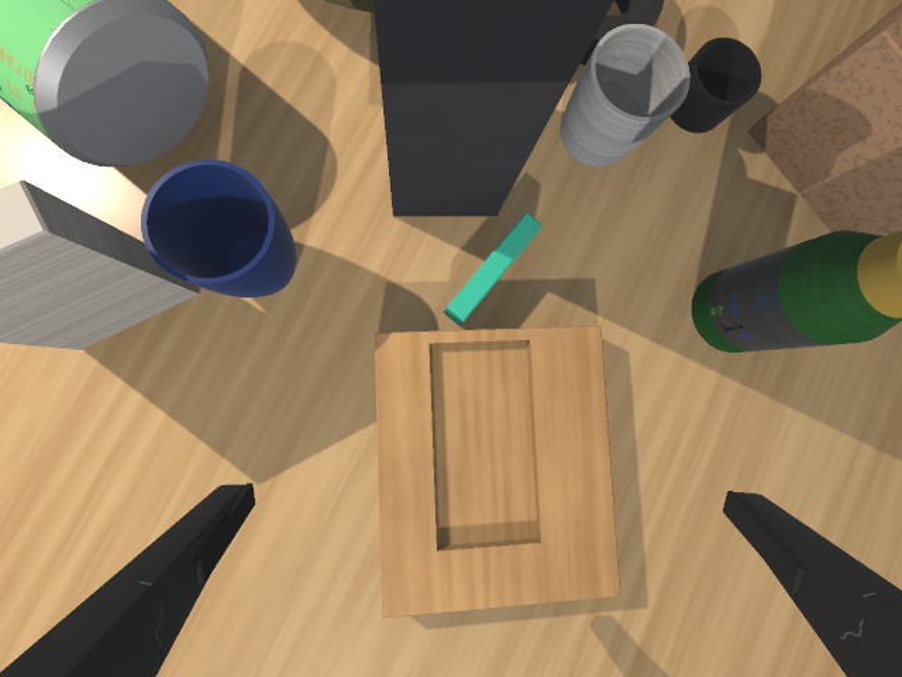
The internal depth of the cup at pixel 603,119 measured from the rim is 4.0 cm.
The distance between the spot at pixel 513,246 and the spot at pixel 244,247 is 12.9 cm.
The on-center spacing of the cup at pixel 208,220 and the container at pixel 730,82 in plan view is 25.0 cm.
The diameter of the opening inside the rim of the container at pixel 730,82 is 3.3 cm.
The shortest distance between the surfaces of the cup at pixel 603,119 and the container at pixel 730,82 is 2.2 cm.
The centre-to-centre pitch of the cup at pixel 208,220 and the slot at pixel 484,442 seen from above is 13.5 cm.
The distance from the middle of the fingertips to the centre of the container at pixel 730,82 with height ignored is 22.9 cm.
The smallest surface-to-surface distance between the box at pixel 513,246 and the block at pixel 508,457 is 0.4 cm.
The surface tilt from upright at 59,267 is 0°.
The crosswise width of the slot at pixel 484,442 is 4.7 cm.
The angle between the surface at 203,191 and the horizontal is 88°.
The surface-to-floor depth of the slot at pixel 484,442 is 0.6 cm.
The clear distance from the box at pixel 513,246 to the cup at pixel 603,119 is 4.7 cm.
